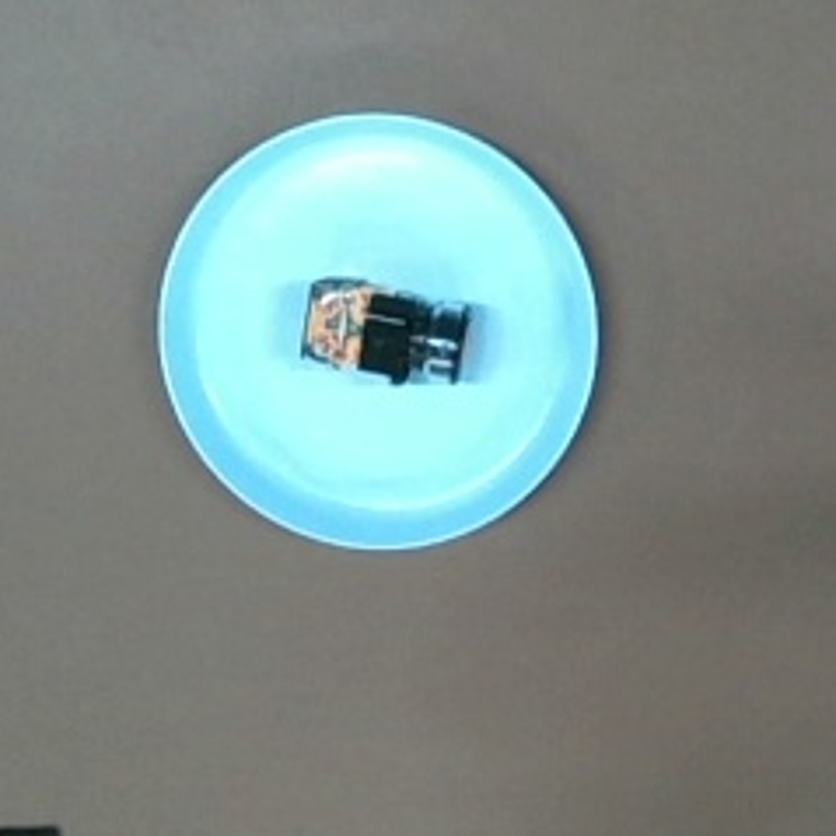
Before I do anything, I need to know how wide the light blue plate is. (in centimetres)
roughly 19 cm
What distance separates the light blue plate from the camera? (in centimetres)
roughly 58 cm
